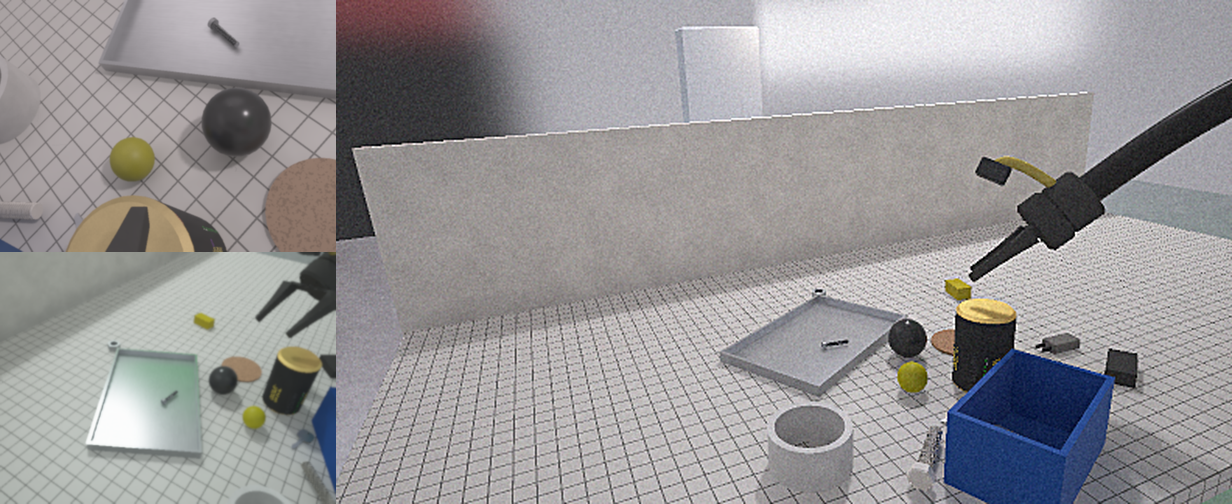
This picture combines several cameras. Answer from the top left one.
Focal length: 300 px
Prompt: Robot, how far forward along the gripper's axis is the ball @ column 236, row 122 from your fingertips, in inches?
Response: 4.1 inches along the approach axis.

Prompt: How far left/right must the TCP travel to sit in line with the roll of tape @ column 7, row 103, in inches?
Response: 8.6 inches to the left.

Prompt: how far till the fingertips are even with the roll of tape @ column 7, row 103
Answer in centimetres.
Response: The roll of tape @ column 7, row 103 is 19.5 centimetres ahead.

